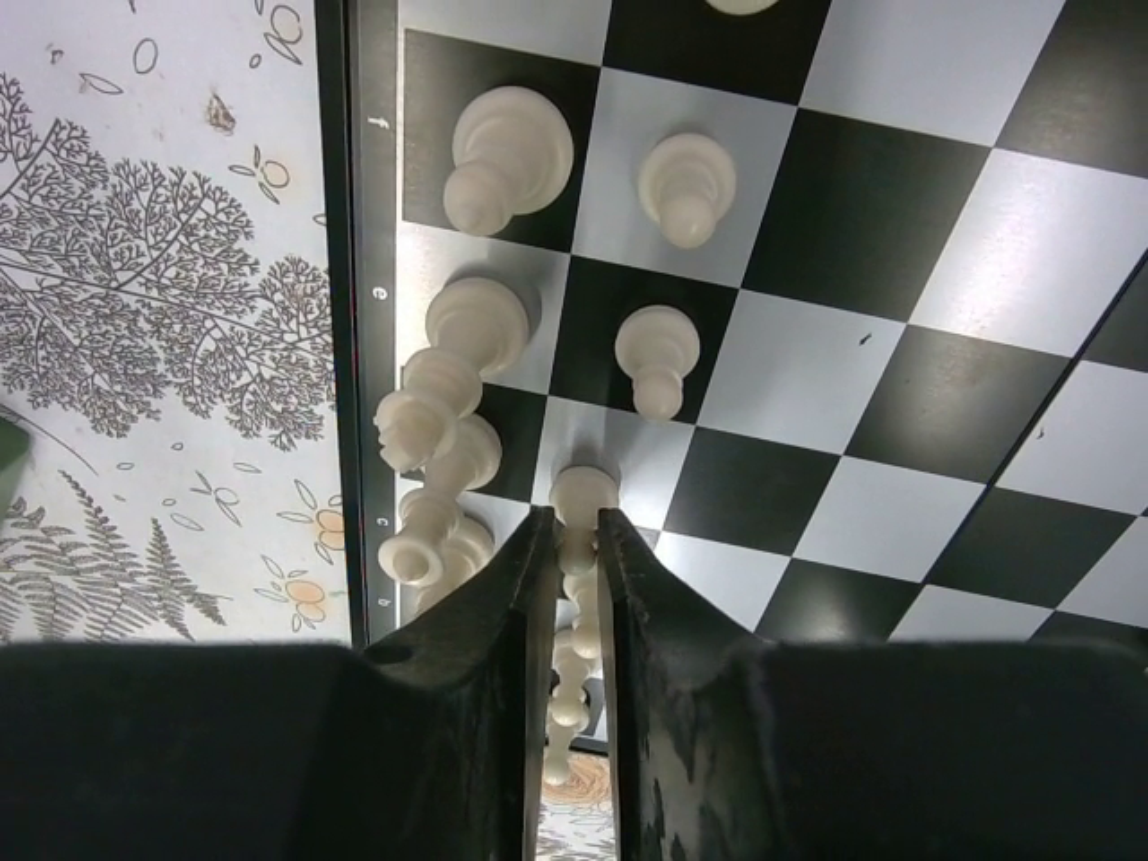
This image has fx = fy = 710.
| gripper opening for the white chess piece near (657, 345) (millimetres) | 14 |
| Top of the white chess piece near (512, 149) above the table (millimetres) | 50 |
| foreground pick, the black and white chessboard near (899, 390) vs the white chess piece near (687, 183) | white chess piece |
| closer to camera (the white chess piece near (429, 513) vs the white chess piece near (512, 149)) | white chess piece near (512, 149) |
